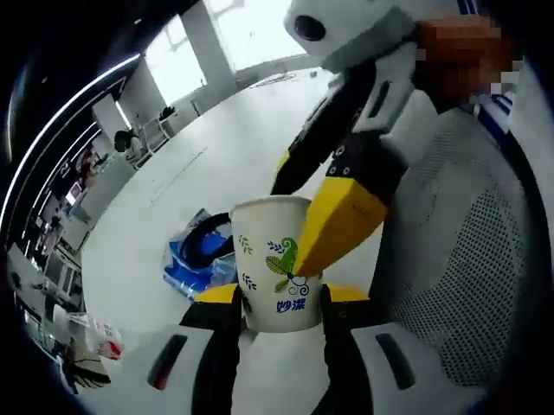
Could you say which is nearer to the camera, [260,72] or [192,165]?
[192,165]

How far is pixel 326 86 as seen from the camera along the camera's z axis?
0.748 meters

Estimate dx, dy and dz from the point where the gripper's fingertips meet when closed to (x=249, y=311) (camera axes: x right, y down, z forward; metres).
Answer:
(-0.017, 0.014, -0.027)

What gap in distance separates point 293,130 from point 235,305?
0.471 metres

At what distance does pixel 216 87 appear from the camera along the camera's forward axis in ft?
8.062

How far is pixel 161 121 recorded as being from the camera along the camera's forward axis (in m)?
2.442

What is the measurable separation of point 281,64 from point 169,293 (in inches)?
77.86

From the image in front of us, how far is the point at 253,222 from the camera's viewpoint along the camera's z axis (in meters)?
0.105

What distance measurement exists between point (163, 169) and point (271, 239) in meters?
0.726

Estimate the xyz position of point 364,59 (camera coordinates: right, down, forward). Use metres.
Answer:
(0.053, -0.094, 0.079)

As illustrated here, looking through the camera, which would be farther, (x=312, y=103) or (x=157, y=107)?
(x=157, y=107)

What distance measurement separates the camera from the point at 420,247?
178 mm

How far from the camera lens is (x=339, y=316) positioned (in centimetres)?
7.0

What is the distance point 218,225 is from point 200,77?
370.7 cm

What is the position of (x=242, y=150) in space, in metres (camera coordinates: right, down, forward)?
(-0.109, -0.155, 0.481)

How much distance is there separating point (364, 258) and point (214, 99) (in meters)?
3.268

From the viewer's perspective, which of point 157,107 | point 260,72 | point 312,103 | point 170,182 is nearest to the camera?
point 170,182

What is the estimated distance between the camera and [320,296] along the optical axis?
101 millimetres

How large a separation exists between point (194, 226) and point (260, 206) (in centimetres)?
23.9

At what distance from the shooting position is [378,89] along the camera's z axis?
6.7cm

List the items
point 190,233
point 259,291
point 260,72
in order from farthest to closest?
point 260,72, point 190,233, point 259,291

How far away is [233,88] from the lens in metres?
2.349

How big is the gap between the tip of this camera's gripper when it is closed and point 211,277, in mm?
129

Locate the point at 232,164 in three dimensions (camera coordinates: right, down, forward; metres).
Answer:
(-0.126, -0.104, 0.441)

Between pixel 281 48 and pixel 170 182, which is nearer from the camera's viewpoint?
pixel 170 182

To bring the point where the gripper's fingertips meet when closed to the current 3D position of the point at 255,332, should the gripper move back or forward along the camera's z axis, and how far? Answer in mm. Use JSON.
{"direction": "forward", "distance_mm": 51}

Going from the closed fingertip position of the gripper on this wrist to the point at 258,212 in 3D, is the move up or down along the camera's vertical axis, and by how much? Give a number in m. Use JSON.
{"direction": "up", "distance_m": 0.047}
